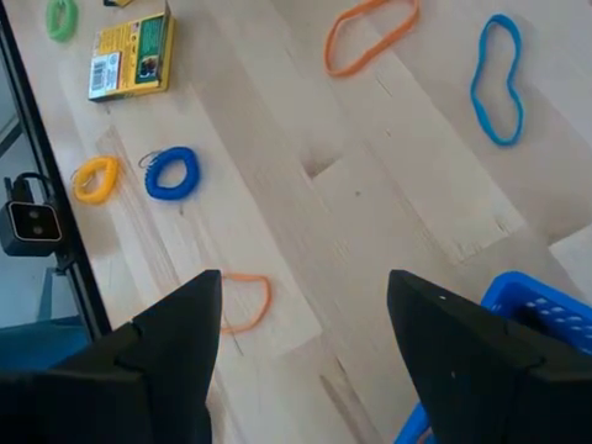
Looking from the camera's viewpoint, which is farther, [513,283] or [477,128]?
[477,128]

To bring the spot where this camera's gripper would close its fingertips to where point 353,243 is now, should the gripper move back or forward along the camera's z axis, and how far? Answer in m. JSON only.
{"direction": "forward", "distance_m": 0.165}

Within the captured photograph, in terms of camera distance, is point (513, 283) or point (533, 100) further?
point (533, 100)

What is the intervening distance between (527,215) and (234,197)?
19.9cm

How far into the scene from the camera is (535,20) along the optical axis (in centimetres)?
24.3

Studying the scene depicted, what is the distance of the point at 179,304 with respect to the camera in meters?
0.080

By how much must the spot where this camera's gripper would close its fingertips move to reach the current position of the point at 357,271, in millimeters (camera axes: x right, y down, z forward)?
(37, 15, 162)

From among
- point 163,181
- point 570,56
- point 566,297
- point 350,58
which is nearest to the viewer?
point 566,297

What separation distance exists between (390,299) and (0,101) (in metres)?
2.534

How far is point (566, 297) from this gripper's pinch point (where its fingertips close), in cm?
12.9

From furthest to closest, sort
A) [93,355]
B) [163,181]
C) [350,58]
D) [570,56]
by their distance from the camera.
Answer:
[163,181], [350,58], [570,56], [93,355]

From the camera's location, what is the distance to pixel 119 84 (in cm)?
37.3

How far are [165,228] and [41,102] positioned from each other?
252mm

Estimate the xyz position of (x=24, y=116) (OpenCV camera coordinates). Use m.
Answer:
(-0.321, -0.124, 0.451)

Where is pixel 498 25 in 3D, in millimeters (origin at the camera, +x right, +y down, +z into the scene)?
(124, -120, 251)

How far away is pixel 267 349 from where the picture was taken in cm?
29.4

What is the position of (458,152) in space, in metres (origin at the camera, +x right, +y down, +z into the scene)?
(0.100, -0.043, 0.253)

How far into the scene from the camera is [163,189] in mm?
343

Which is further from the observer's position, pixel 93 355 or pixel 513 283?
pixel 513 283

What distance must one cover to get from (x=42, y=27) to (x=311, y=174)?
408mm

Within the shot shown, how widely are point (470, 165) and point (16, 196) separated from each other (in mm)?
407

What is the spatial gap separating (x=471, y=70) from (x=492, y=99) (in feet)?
0.075

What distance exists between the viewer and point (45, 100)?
17.43 inches

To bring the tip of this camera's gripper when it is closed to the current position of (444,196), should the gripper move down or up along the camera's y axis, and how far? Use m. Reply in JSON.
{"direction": "up", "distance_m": 0.034}

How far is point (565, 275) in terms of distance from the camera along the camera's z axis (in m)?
0.225

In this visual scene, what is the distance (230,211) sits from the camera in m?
0.319

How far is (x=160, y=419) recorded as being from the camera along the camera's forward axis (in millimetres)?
61
